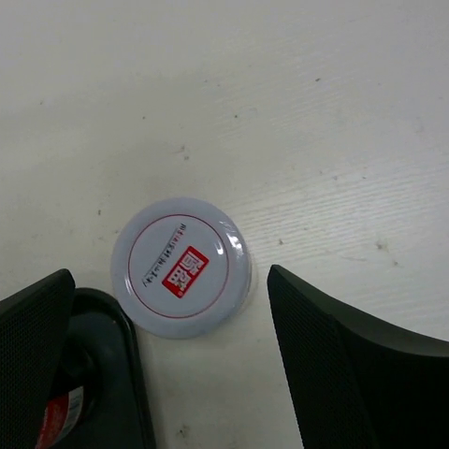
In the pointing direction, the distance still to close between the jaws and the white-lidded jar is 0.01 m.
